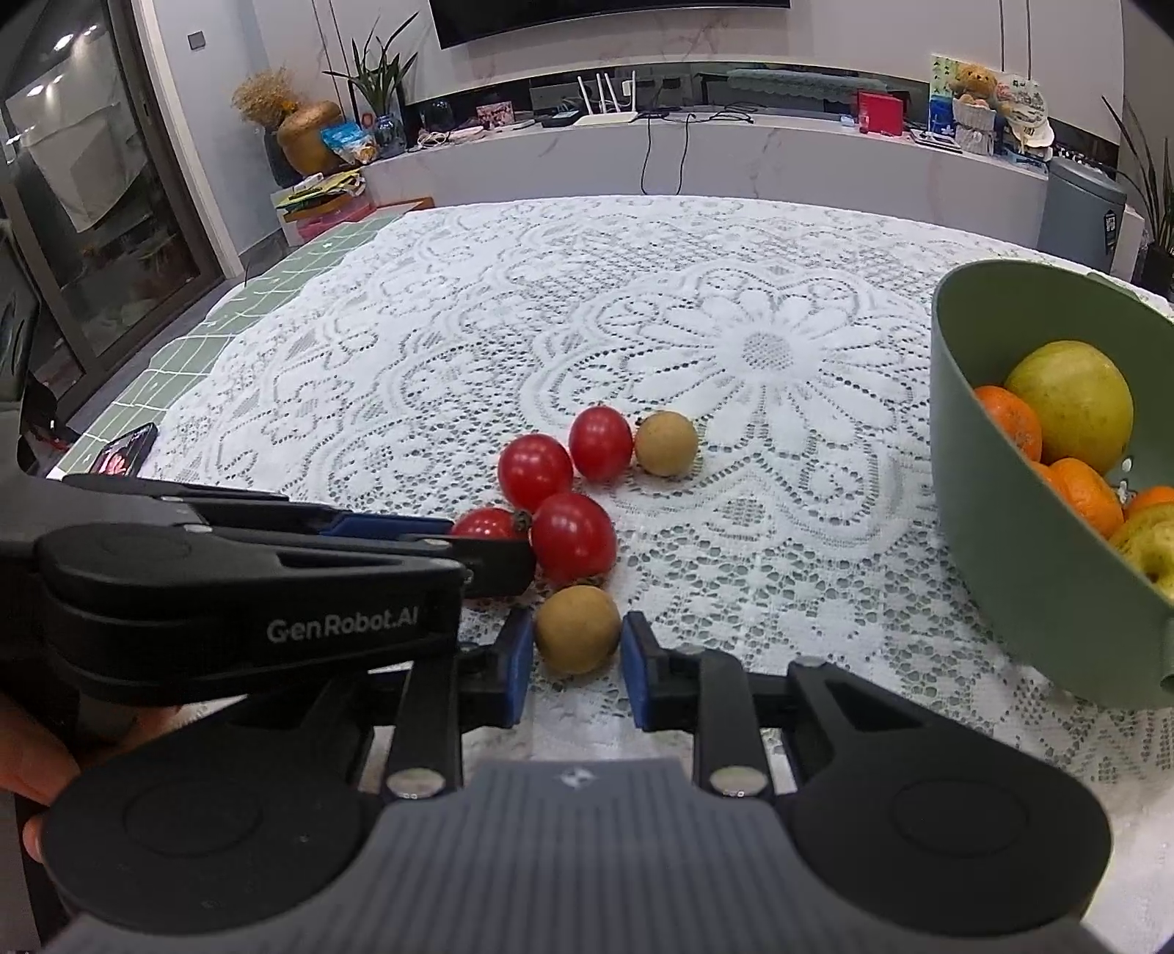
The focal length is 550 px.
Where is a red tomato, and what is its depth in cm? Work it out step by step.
Location: (601, 435)
Edges: (600, 406), (600, 481)
Size in pixels = 481 - 406 = 75 px
Physical size ≈ 3.1 cm
Distance from the camera = focal length × physical size / size in pixels = 550 × 3.1 / 75 = 22.7 cm
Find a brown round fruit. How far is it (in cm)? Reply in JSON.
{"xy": [577, 624], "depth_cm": 14.9}
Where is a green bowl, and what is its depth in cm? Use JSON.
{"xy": [1012, 531], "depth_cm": 10.8}
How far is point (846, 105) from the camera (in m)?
1.295
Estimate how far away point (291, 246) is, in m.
2.126
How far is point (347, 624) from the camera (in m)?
0.088
